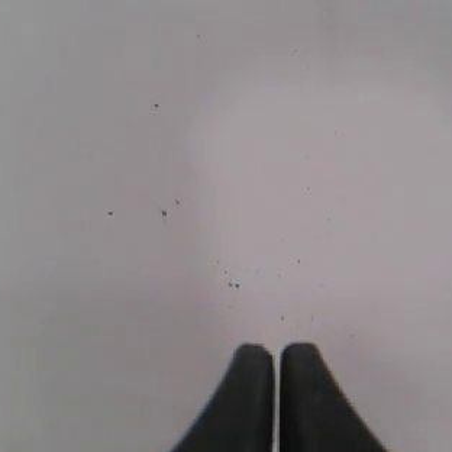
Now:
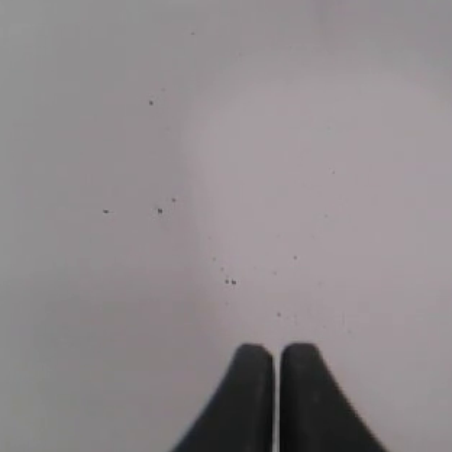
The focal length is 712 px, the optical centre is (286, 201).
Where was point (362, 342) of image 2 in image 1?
[365, 347]
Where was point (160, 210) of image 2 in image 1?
[164, 212]
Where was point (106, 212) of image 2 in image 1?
[110, 214]
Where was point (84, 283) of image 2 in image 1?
[87, 284]
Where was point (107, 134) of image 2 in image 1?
[112, 136]
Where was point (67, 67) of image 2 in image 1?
[72, 69]
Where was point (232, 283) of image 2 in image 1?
[235, 286]
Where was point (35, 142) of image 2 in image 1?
[39, 144]
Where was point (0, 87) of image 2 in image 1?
[5, 88]
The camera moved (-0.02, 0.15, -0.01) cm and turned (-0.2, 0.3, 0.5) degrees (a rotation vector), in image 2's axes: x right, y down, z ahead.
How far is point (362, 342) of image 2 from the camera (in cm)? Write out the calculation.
Match in image 1: (365, 347)
Lens distortion: small
Without the rotation = (365, 347) rotated by (0.2, -0.3, -0.5) degrees = (362, 344)
Shift in y = 344 - 342 = 2 px, too small to triangulate
Depth by eye ~ 79.8 cm
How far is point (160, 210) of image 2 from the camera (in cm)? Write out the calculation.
Match in image 1: (164, 212)
Lens distortion: small
Without the rotation = (164, 212) rotated by (0.2, -0.3, -0.5) degrees = (160, 211)
Shift in y = 211 - 210 = 1 px, too small to triangulate
Depth by eye ~ 93.5 cm
